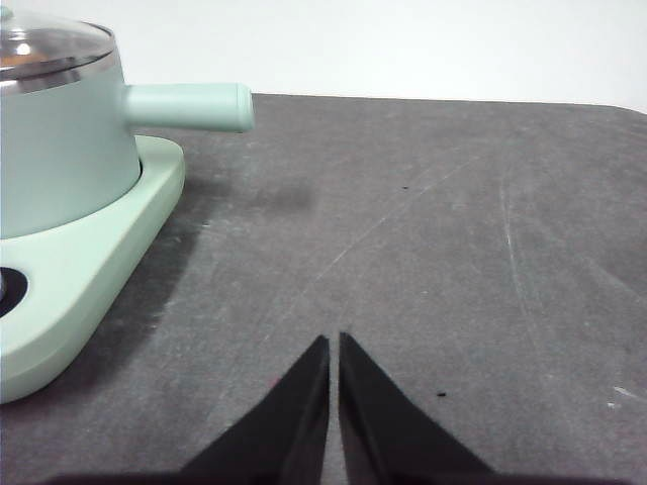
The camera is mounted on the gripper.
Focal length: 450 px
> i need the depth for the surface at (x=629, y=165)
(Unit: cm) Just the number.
51.4
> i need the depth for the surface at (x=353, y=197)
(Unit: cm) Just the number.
43.2
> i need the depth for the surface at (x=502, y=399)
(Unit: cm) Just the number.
24.8
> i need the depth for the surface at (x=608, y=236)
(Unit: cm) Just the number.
38.7
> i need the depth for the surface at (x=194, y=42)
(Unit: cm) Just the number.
65.6
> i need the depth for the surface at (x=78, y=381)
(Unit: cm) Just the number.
24.8
